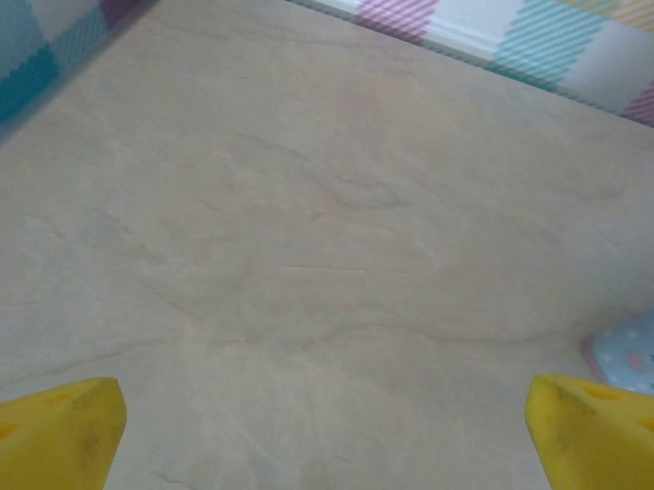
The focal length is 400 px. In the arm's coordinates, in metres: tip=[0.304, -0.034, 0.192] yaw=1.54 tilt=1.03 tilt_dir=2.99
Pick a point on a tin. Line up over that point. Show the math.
Tin: at (625, 352)
Spot straight below the gripper: (268, 460)
Offset right in the picture ~ 0.237 m
Offset up in the picture ~ 0.063 m
Picture right, in the arm's axes = (cos(yaw), sin(yaw)) = (cos(1.54), sin(1.54)) = (0.031, 1.000)
Picture up, in the arm's axes = (-sin(yaw), cos(yaw)) = (-1.000, 0.031)
Move = offset right * picture right + offset up * picture up = 0.237 * (0.031, 1.000) + 0.063 * (-1.000, 0.031) = (-0.056, 0.239) m
New position = tip + move = (0.304, -0.034) + (-0.056, 0.239) = (0.248, 0.205) m
Length of the move = sqrt((-0.056)**2 + 0.239**2) = 0.245 m
Lined up to begin with (within 0.02 m)? 0.245 >= 0.02, so no
